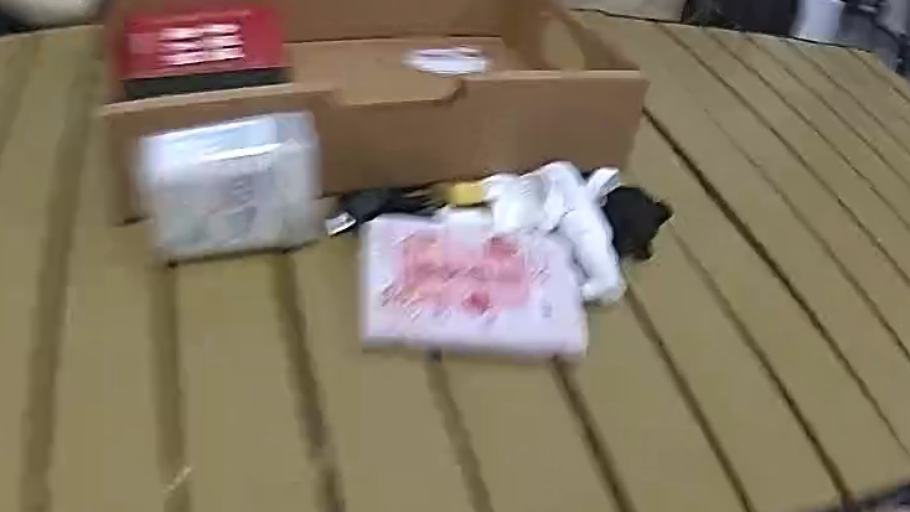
(1) If the red box at <197, 40> were pushed directly away from the centre of the photo, which way would it move in the image, left or right?
A. right
B. left
Solution: B
(2) To drag the white container at <223, 177> toward the middle of the image, which side of it do you hold, left or right?
A. left
B. right
Solution: B
(3) Which image half, right or left, should the arm drop a lid in so it is on the other side from the white container at <223, 177>?
A. right
B. left
Solution: A
